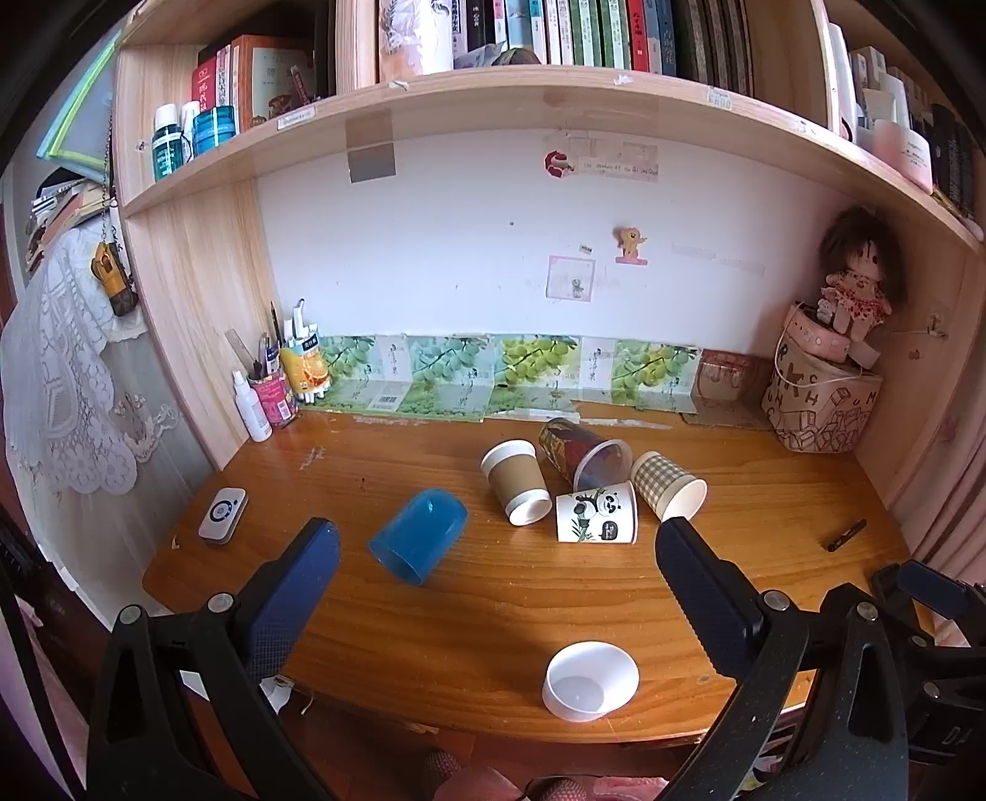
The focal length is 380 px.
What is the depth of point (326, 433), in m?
0.588
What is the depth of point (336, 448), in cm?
55.4
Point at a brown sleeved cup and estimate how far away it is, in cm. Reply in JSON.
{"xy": [515, 482], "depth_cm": 41.6}
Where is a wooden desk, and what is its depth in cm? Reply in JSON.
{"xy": [469, 610], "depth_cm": 34.4}
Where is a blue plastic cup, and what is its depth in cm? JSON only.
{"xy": [419, 533], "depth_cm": 36.5}
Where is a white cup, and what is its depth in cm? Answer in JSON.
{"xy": [590, 679], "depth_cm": 26.9}
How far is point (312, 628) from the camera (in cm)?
31.8
